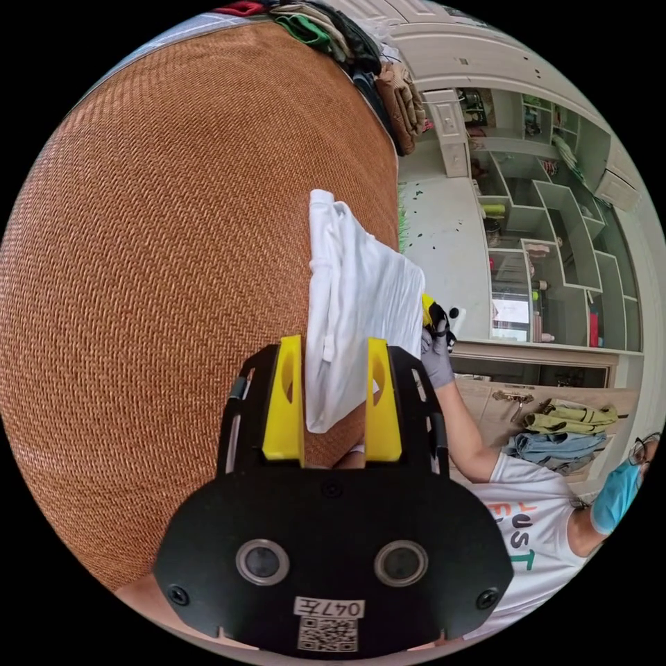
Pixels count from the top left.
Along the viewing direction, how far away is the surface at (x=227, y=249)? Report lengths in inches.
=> 7.3 in.
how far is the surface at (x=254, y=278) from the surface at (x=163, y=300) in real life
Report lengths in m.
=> 0.109 m.
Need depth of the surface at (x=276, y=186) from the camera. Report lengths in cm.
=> 22.6 cm.
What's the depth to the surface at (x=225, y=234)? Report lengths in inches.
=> 7.0 in.
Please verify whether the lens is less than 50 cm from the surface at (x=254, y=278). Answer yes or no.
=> Yes.
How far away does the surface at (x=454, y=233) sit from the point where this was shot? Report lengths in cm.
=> 175.3 cm.
